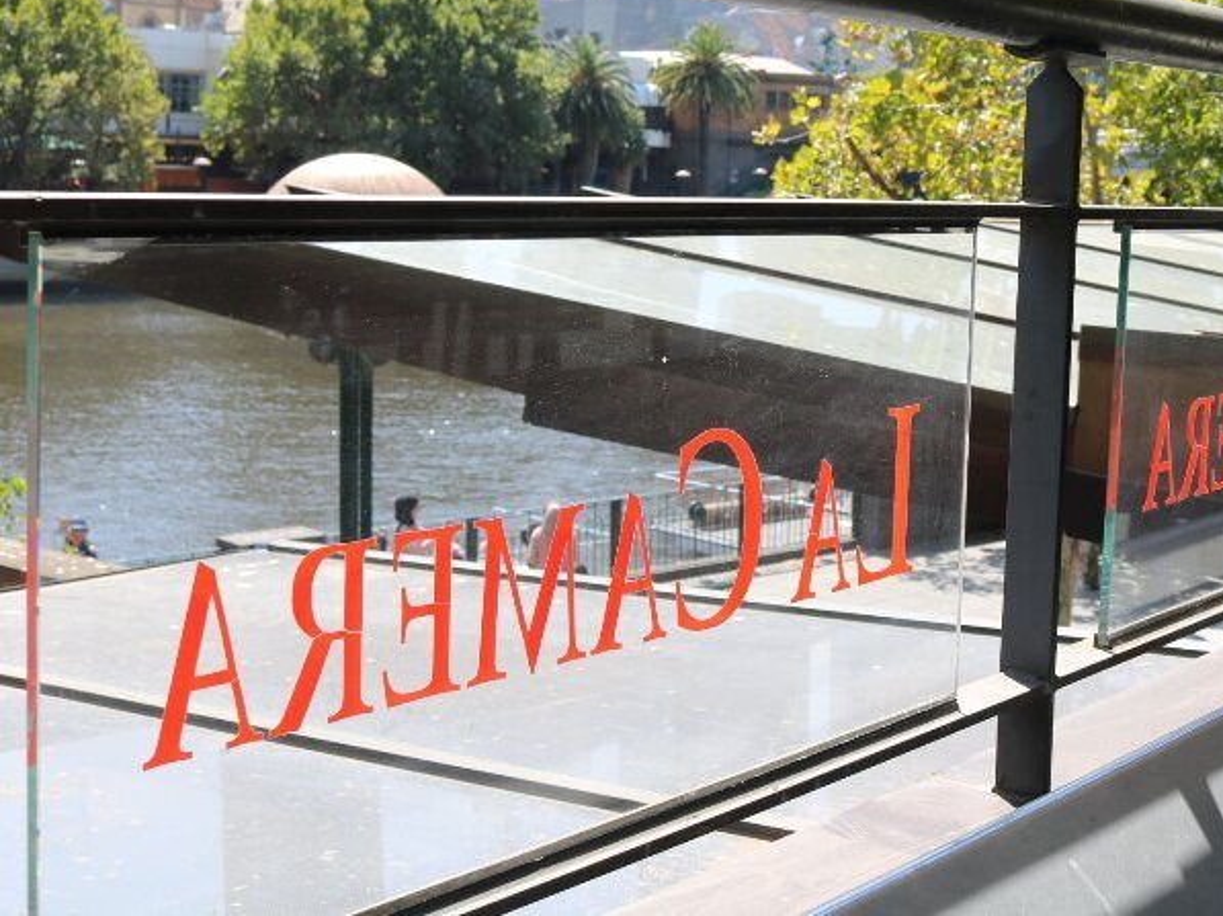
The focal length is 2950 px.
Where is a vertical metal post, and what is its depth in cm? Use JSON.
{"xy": [1039, 423], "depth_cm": 354.9}
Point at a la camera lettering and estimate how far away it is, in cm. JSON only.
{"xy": [513, 601], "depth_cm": 297.9}
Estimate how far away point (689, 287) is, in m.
3.129
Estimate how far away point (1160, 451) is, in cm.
409.5
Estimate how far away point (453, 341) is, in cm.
289.6
